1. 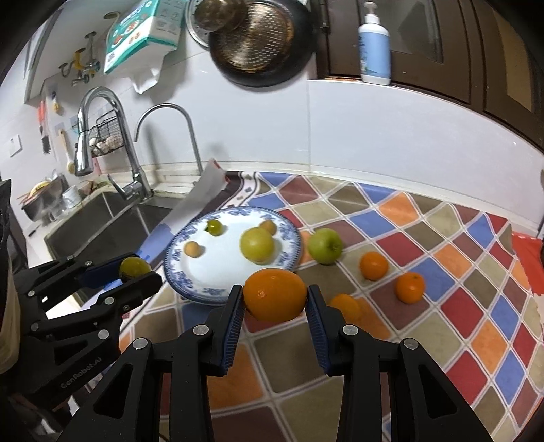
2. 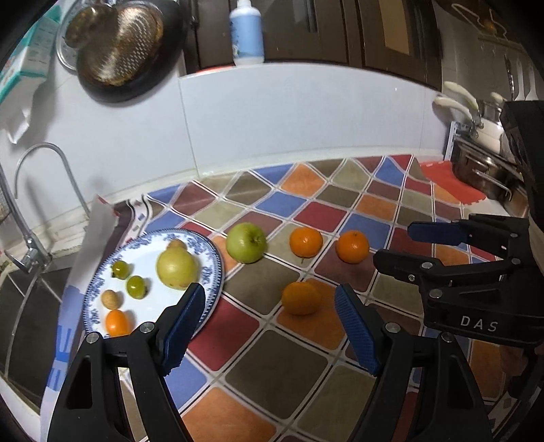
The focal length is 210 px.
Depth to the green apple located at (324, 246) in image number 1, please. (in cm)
The z-distance from the camera to the green apple located at (324, 246) in image number 1 is 26.9 centimeters.
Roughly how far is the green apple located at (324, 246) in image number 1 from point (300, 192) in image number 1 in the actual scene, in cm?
The segment joining the green apple located at (324, 246) in image number 1 and point (300, 192) in image number 1 has a length of 20.6 centimeters.
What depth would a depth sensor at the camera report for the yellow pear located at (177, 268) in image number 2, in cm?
The distance from the camera to the yellow pear located at (177, 268) in image number 2 comes out to 21.0 centimeters.
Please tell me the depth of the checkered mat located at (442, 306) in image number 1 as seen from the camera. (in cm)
The checkered mat located at (442, 306) in image number 1 has a depth from the camera of 20.5 centimeters.
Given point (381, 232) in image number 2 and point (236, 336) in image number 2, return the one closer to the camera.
Checking point (381, 232) in image number 2 against point (236, 336) in image number 2, the one with less depth is point (236, 336) in image number 2.
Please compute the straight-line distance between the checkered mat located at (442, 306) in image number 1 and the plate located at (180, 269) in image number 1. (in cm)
As the crow flies, the checkered mat located at (442, 306) in image number 1 to the plate located at (180, 269) in image number 1 is 38.4 centimeters.
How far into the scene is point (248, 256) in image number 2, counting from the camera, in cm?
The depth of point (248, 256) in image number 2 is 24.1 centimeters.
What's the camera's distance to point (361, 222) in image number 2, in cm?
The picture puts point (361, 222) in image number 2 at a depth of 30.5 centimeters.
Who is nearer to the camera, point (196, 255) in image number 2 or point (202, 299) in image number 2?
Between point (196, 255) in image number 2 and point (202, 299) in image number 2, the lens is nearest to point (202, 299) in image number 2.
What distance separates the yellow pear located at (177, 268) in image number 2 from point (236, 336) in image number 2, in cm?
The yellow pear located at (177, 268) in image number 2 and point (236, 336) in image number 2 are 9.7 centimeters apart.
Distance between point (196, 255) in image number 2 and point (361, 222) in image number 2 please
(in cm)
The direct distance between point (196, 255) in image number 2 and point (361, 222) in image number 2 works out to 24.9 centimeters.
